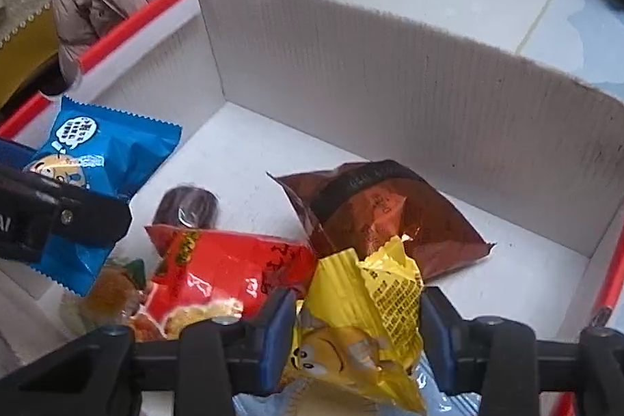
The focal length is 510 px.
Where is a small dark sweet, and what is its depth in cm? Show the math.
Location: (187, 207)
Opposite edges: (159, 203), (219, 209)
Size in pixels = √((219 − 159)² + (209 − 203)²) = 60 px
Actual size ≈ 3.5 cm
Distance from the camera = focal length × actual size / size in pixels = 510 × 3.5 / 60 = 29.8 cm
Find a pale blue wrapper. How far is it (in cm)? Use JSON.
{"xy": [328, 414], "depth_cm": 17.4}
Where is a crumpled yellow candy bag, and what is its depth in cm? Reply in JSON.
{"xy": [361, 316], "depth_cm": 13.1}
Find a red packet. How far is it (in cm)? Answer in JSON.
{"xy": [232, 268], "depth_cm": 20.6}
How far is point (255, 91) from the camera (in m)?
0.334
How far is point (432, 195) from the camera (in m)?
0.242
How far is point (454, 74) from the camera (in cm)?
23.6
